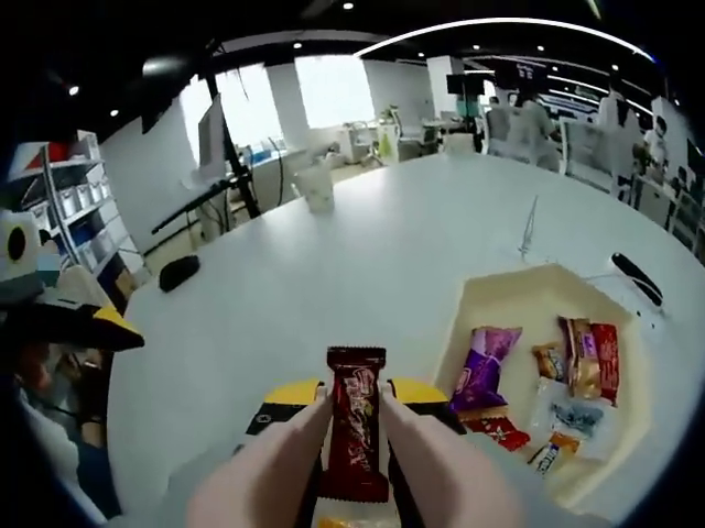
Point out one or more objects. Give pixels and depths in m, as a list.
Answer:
- black mouse [179,272]: 0.338 m
- dark red snack bar [356,435]: 0.094 m
- purple packet [487,363]: 0.128 m
- cream container [474,303]: 0.177 m
- white table [364,275]: 0.264 m
- paper cup [317,187]: 0.420 m

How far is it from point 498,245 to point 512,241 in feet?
0.09

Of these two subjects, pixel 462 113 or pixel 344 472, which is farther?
pixel 462 113

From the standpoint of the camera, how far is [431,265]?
0.26 m

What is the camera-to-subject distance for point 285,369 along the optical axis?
182 millimetres

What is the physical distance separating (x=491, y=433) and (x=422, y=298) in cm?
14.4

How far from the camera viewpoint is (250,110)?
321.2 cm

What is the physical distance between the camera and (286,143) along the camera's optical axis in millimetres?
3943

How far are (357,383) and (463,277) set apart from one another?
0.556ft

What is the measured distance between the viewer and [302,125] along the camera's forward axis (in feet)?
12.88

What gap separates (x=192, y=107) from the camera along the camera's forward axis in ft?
7.83

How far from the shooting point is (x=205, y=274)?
0.34 meters

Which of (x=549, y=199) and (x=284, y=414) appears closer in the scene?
(x=284, y=414)

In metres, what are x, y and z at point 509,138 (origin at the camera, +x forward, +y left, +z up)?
(1.276, -1.164, 1.029)

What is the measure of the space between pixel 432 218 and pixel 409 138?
3.37 metres

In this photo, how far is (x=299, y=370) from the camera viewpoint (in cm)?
18.0

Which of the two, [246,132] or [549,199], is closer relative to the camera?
[549,199]

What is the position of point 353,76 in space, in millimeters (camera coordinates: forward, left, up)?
(3845, 86, 4391)
